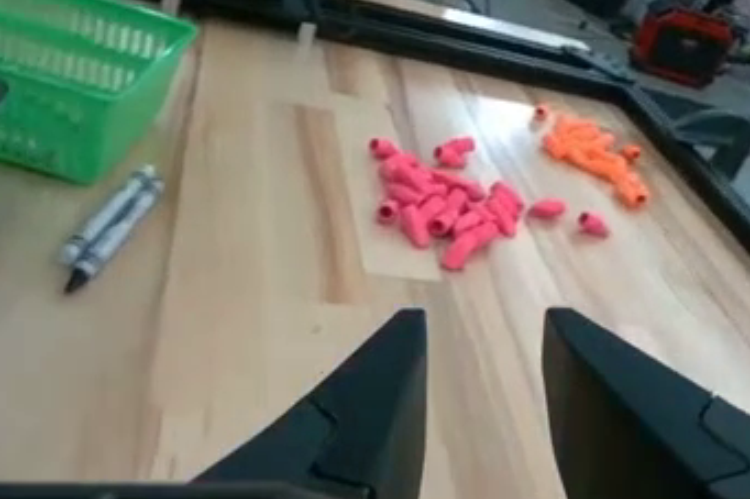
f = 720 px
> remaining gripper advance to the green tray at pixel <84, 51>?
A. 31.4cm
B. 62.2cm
A
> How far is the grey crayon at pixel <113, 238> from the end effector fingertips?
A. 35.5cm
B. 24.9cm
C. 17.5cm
B
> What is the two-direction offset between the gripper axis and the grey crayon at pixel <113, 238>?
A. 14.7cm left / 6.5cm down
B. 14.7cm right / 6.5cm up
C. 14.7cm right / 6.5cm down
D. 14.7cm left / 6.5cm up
A
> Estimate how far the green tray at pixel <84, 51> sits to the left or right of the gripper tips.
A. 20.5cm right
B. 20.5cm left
B
